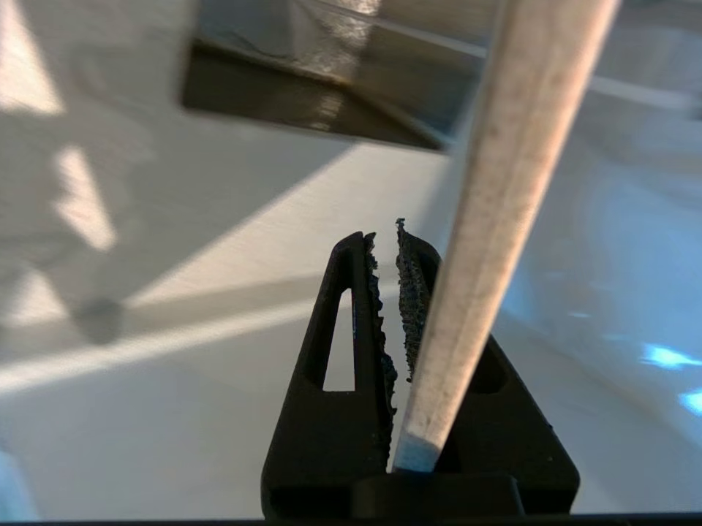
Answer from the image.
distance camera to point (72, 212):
0.303m
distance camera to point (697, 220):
0.483m
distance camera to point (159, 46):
0.287m
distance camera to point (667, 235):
0.500m
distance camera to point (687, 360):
0.499m
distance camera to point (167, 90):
0.305m
